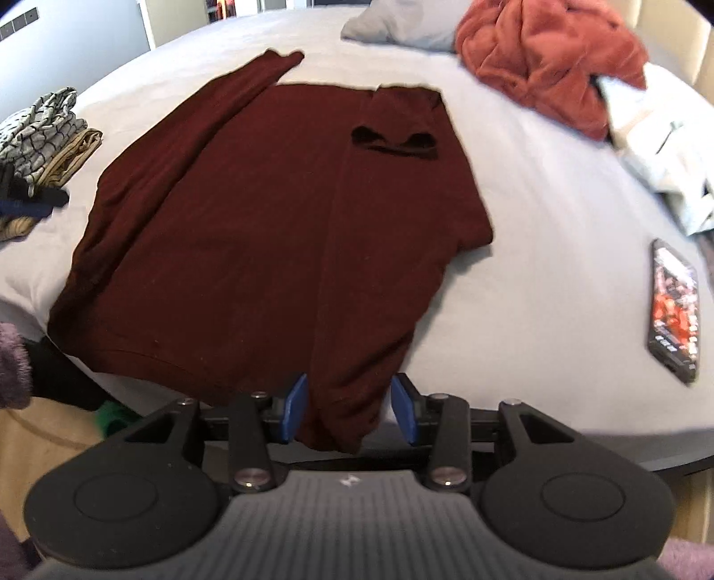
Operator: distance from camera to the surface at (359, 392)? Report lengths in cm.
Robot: It's roughly 18.7 cm from the lens.
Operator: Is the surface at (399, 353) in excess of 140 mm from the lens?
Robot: Yes
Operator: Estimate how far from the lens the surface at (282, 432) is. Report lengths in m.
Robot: Depth: 0.092 m.
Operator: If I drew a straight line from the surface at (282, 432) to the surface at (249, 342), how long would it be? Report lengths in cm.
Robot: Roughly 12.5 cm in a straight line.
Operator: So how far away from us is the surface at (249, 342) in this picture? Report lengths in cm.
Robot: It's about 20.8 cm away.
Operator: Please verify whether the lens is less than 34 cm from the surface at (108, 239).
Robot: Yes
